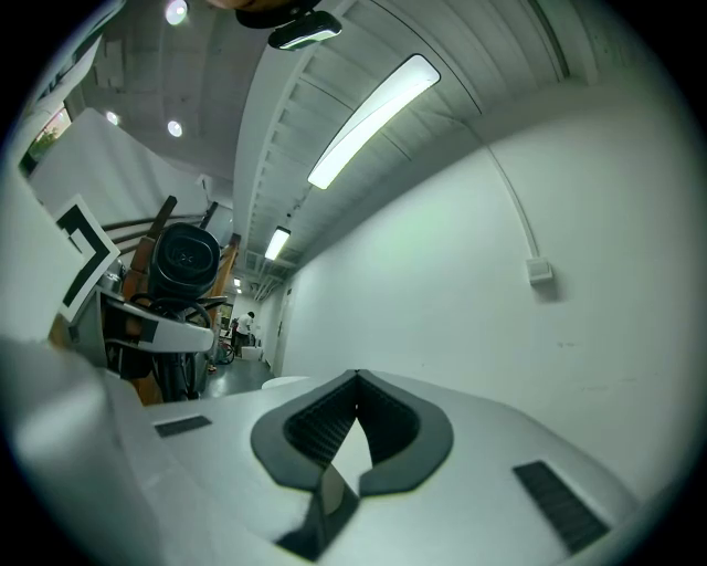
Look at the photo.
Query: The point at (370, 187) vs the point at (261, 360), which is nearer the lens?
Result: Looks like the point at (370, 187).
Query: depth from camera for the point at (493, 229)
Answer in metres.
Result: It's about 0.63 metres away.
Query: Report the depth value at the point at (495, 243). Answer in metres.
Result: Roughly 0.61 metres from the viewpoint.
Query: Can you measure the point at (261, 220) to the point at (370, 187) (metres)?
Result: Estimated: 1.85 metres.
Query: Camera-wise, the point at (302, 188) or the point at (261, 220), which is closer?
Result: The point at (302, 188), I think.
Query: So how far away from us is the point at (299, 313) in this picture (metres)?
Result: Depth: 2.39 metres.
